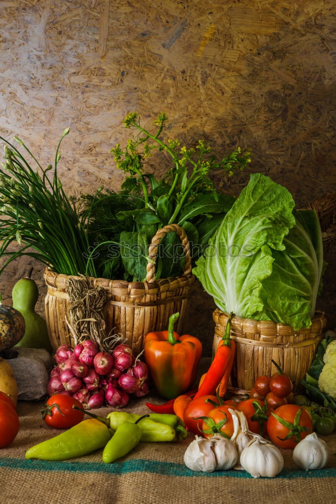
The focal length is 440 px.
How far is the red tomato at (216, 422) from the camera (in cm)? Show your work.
Edge pixels: (226, 404), (226, 437)
Real span ≈ 12.7 cm
Apparent span = 437 − 404 = 33 px
Distance = focal length × real span ÷ apparent span = 440 × 12.7 ÷ 33 = 169.3 cm
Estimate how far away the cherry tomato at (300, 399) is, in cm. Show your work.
Edge pixels: (293, 400), (308, 400)
Real span ≈ 7.1 cm
Apparent span = 308 − 293 = 15 px
Distance = focal length × real span ÷ apparent span = 440 × 7.1 ÷ 15 = 208.3 cm
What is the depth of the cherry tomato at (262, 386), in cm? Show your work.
Edge pixels: (263, 375), (263, 397)
Real span ≈ 10.0 cm
Apparent span = 397 − 375 = 22 px
Distance = focal length × real span ÷ apparent span = 440 × 10.0 ÷ 22 = 200.0 cm
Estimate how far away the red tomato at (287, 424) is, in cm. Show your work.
Edge pixels: (266, 426), (312, 426)
Real span ≈ 18.3 cm
Apparent span = 312 − 266 = 46 px
Distance = focal length × real span ÷ apparent span = 440 × 18.3 ÷ 46 = 175.0 cm
